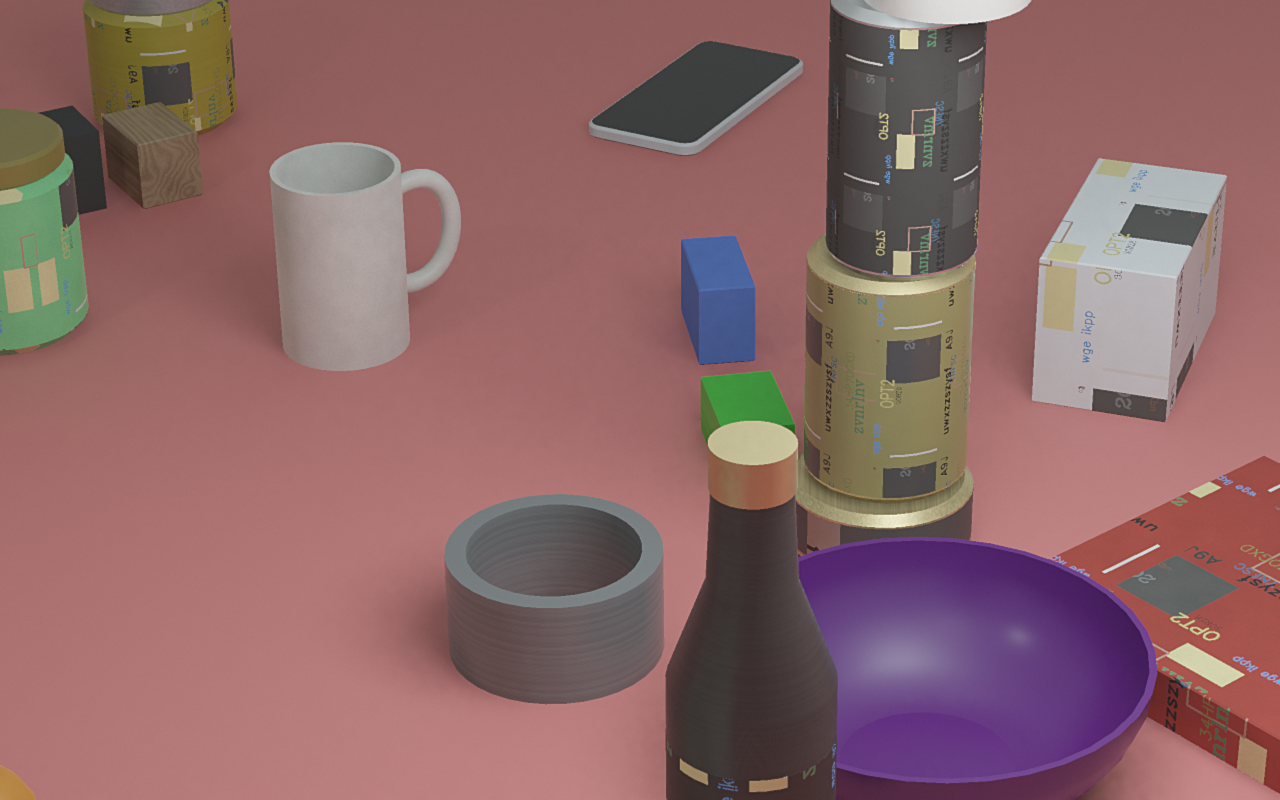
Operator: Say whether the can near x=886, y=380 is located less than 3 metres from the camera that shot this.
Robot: yes
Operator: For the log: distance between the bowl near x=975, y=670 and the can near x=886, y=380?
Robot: 0.13 metres
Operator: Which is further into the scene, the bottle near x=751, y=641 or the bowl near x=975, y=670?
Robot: the bowl
